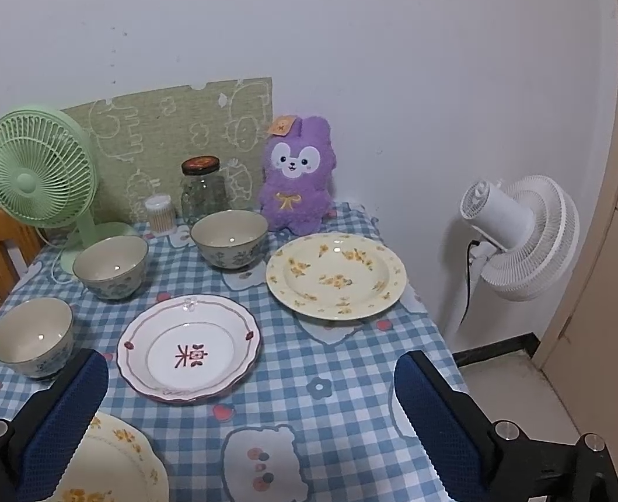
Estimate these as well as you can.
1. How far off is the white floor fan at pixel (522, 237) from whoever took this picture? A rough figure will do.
approx. 0.68 m
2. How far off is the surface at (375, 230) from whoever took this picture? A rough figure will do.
approx. 0.70 m
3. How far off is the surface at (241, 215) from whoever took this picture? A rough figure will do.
approx. 0.61 m
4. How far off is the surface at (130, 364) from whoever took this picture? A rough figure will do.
approx. 0.37 m
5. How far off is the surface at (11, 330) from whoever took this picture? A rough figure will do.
approx. 0.35 m
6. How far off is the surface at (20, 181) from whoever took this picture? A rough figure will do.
approx. 0.40 m
